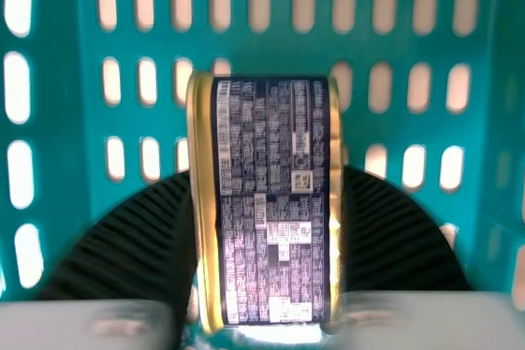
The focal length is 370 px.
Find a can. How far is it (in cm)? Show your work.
Position in the image: (265, 133)
Opposite edges: (260, 75), (276, 323)
Apparent size = sqrt((276 - 260)**2 + (323 - 75)**2) = 249 px
Actual size ~ 8.6 cm
Depth = focal length * actual size / apparent size = 370 * 8.6 / 249 = 12.8 cm
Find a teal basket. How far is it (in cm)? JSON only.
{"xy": [460, 65], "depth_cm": 16.3}
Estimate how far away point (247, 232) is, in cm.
12.3
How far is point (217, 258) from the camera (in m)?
0.125
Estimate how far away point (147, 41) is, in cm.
16.7
